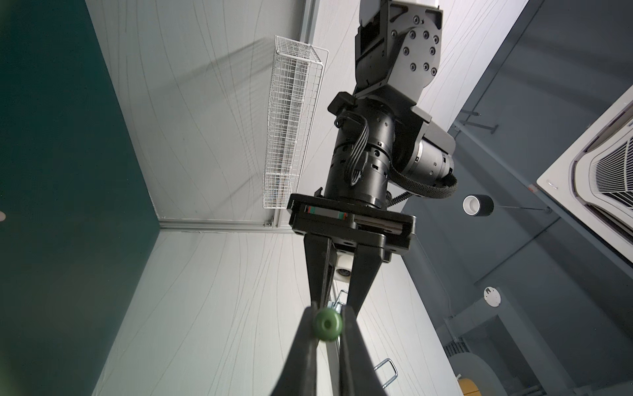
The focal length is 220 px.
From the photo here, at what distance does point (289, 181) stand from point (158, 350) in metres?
0.538

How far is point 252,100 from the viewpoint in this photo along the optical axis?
588 mm

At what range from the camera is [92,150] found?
426 mm

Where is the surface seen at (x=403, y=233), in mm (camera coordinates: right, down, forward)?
(54, 29, 161)

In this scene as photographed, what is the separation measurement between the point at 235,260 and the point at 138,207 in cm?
31.9

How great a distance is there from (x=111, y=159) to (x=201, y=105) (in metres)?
0.223

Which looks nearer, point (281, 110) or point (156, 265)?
point (281, 110)

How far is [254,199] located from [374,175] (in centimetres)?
69.8

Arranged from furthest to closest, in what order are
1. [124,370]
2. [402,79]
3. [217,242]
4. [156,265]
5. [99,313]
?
[217,242] → [156,265] → [124,370] → [99,313] → [402,79]

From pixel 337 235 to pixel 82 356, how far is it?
0.627 m

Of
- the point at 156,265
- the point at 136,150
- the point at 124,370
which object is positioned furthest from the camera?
the point at 156,265

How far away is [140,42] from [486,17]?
0.828 metres

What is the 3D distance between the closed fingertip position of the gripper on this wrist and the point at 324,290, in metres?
0.072

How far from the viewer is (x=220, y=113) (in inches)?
23.32

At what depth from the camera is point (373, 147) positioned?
18.6 cm

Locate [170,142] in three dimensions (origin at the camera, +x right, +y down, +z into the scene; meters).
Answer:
(-0.438, -0.127, 0.616)

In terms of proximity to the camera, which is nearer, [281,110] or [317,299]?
[317,299]

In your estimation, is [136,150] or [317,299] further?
[136,150]

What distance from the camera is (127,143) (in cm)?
53.7

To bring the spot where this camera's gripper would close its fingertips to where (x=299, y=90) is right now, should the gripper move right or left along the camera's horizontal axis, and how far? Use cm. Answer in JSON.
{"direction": "left", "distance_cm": 7.2}

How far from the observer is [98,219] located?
456mm

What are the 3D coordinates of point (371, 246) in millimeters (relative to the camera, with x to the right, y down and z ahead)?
(30, 36, 155)

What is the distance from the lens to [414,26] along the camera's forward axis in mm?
176

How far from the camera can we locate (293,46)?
1.686 feet

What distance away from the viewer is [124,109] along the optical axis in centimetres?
54.2

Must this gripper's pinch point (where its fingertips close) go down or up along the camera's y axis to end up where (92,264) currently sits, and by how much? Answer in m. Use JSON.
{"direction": "down", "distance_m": 0.087}

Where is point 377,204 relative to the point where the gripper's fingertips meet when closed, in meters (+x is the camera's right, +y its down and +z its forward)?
(0.040, -0.041, 0.079)
